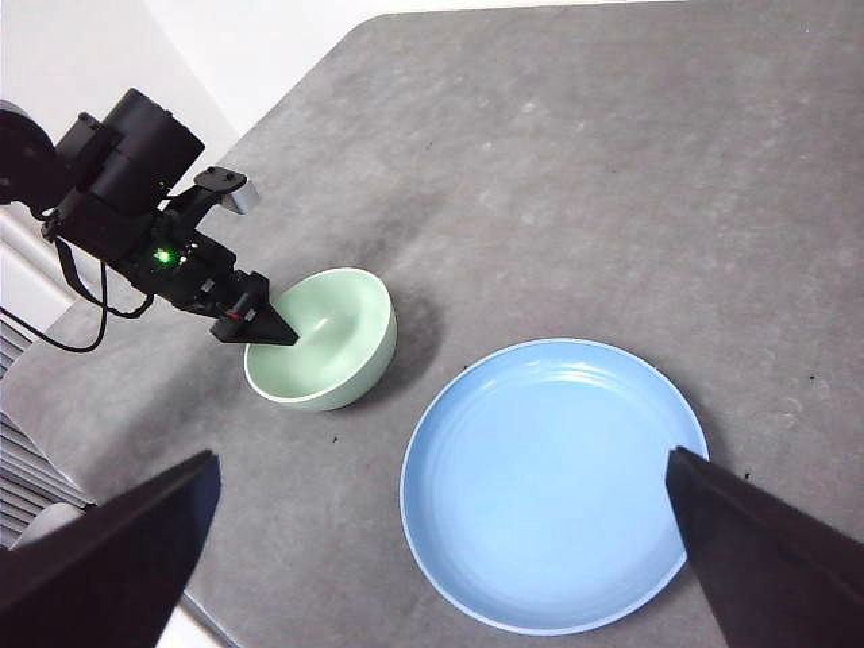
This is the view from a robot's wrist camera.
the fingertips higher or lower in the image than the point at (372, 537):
higher
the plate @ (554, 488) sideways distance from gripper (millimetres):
73 to the right
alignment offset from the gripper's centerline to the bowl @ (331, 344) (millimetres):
102 to the left, 149 down
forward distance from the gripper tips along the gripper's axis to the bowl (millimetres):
407
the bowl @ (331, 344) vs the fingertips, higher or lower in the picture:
higher
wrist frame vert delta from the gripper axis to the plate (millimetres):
175 down
